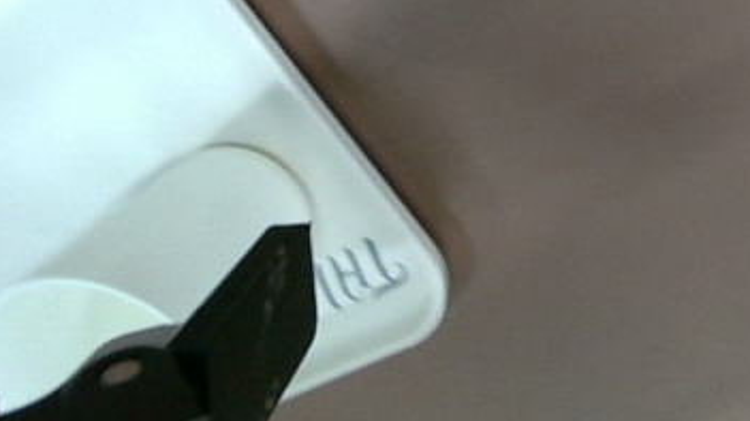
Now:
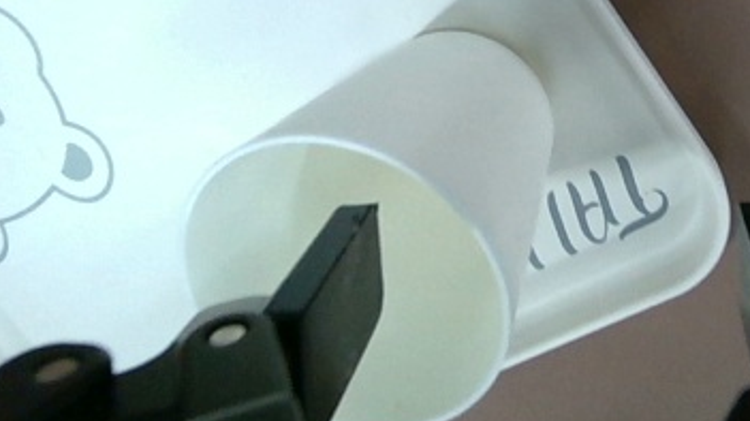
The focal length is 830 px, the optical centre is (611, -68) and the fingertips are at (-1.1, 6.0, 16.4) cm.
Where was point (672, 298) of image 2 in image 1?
[411, 345]
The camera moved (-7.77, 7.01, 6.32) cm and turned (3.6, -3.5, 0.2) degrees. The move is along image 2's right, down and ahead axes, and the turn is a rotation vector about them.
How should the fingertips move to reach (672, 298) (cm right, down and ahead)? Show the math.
Same point in image 1: (411, 345)
Lens distortion: small
Corrected for the turn = (411, 345) rotated by (-3.6, 3.5, -0.2) degrees = (460, 407)
Disparity in x = 460 - 672 = -212 px
Pixels from centre = 460 - 611 = -151 px
Depth = (focal length * move right - pixels from centre * move ahead) / disparity = (830 * (-7.77) - (-151) * 6.32) / (-212) = (-6449.1 - (-954.32)) / (-212) = -5494.78 / (-212) = 25.9 cm
Right of the camera = (x - centre x) * depth / focal length = (672 - 611) * 25.9 / 830 = 1.9 cm
Down from the camera = (y - centre y) * depth / focal length = (298 - (-68)) * 25.9 / 830 = 11.4 cm
Offset = (right, down, depth) - fingertips = (1.9, 11.4, 25.9) - (-1.1, 6.0, 16.4) = (3.0, 5.4, 9.5) cm
Would closing now pinch that exact spot? no
